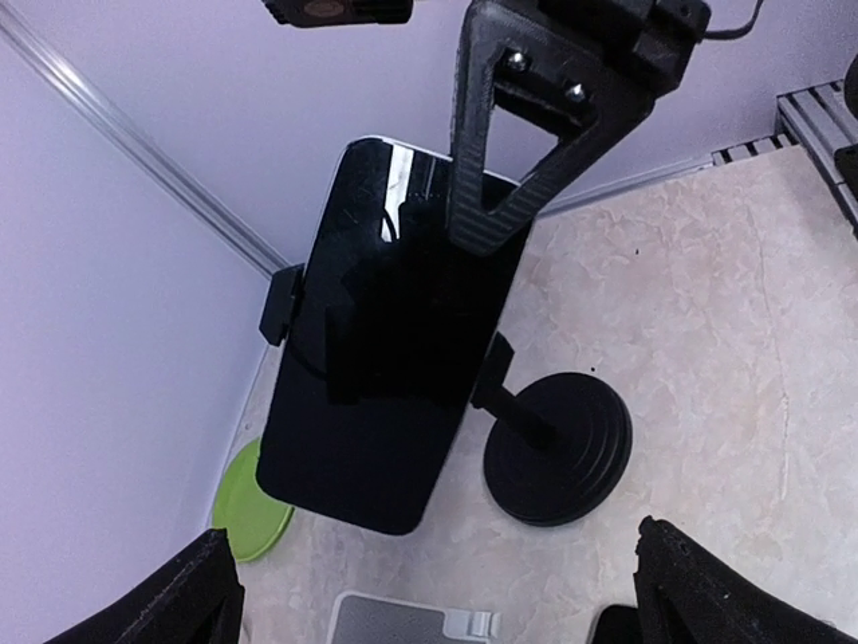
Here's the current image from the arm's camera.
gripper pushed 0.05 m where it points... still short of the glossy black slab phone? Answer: yes
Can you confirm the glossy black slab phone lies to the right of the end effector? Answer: no
